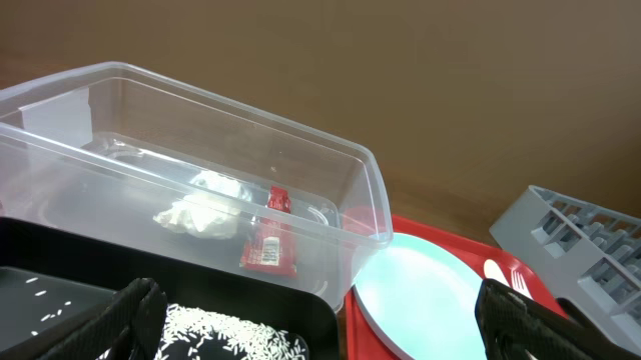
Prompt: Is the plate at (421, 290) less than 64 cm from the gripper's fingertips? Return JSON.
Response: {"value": true}

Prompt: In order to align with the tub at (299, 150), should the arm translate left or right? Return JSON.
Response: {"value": "left"}

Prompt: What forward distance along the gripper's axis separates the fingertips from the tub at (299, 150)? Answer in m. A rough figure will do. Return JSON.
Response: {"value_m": 0.30}

